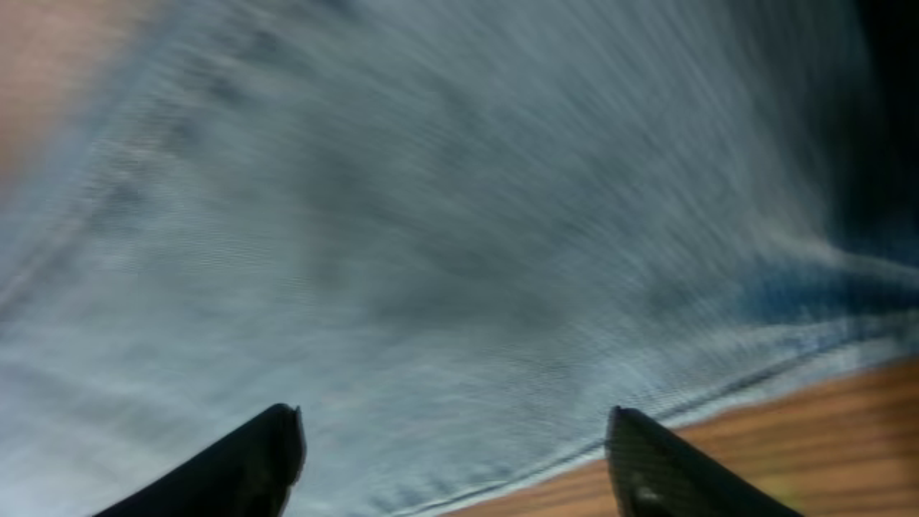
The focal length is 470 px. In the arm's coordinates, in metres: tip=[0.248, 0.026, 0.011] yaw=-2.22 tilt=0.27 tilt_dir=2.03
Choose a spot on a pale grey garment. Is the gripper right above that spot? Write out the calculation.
Pale grey garment: at (451, 221)
Spot straight below the gripper: (468, 332)
Gap right in the picture ≈ -0.005 m
Gap up in the picture ≈ 0.033 m
Picture right, in the arm's axes = (cos(yaw), sin(yaw)) = (cos(-2.22), sin(-2.22)) = (-0.605, -0.797)
Picture up, in the arm's axes = (-sin(yaw), cos(yaw)) = (0.797, -0.605)
Move = gap right * picture right + gap up * picture up = -0.005 * (-0.605, -0.797) + 0.033 * (0.797, -0.605) = (0.029, -0.016) m
Target = tip + move = (0.248, 0.026) + (0.029, -0.016) = (0.277, 0.010) m
Length of the move = sqrt(0.029^2 + (-0.016)^2) = 0.033 m
Lined up (within 0.02 m)? 0.033 >= 0.02, so no
